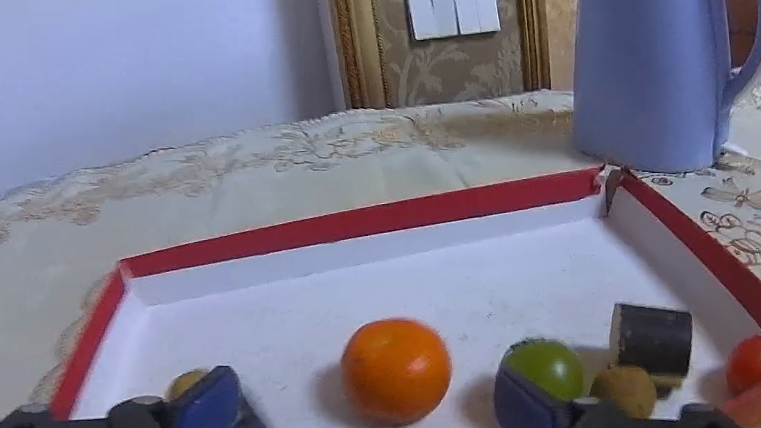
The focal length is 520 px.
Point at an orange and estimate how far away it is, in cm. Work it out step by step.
Position in the image: (396, 370)
Edges: (341, 372), (452, 372)
Span in the image = 452 - 341 = 111 px
Physical span: about 4.3 cm
Distance = focal length * physical span / span in the image = 520 * 4.3 / 111 = 20.1 cm
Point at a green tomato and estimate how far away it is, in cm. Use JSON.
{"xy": [545, 366], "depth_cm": 17.7}
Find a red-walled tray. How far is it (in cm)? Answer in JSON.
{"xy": [701, 235], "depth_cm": 22.7}
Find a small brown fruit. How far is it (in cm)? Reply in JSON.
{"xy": [625, 391], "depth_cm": 16.5}
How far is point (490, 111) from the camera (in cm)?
56.5
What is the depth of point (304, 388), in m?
0.222
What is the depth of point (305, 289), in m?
0.289
